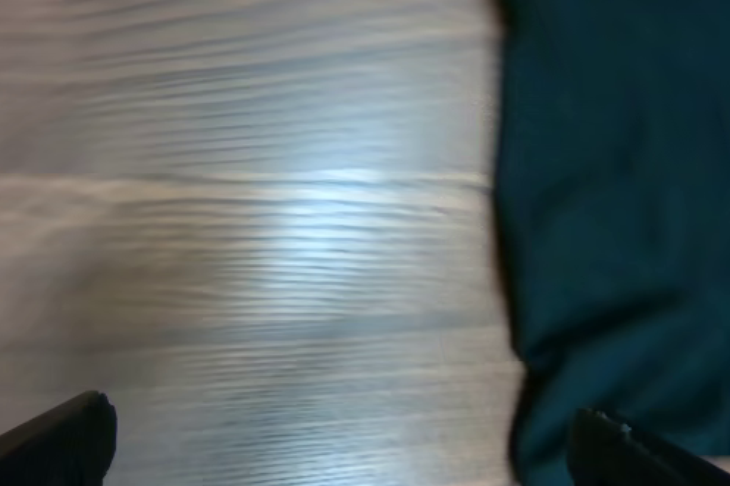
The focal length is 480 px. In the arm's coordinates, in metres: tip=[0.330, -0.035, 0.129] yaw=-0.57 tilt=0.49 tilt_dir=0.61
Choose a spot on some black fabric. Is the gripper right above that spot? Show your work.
Black fabric: pixel (655, 166)
Where the gripper would land: (286, 319)
Offset right in the picture ≈ 0.205 m
Offset up in the picture ≈ 0.081 m
Picture right, in the arm's axes = (cos(yaw), sin(yaw)) = (cos(-0.57), sin(-0.57)) = (0.842, -0.540)
Picture up, in the arm's axes = (-sin(yaw), cos(yaw)) = (0.540, 0.842)
Move = offset right × picture right + offset up × picture up = 0.205 × (0.842, -0.540) + 0.081 × (0.540, 0.842) = (0.216, -0.042) m
New position = tip + move = (0.330, -0.035) + (0.216, -0.042) = (0.546, -0.077) m
Length of the move = √(0.216² + (-0.042)²) = 0.220 m
Lined up (within 0.02 m)? 0.220 ≥ 0.02, so no
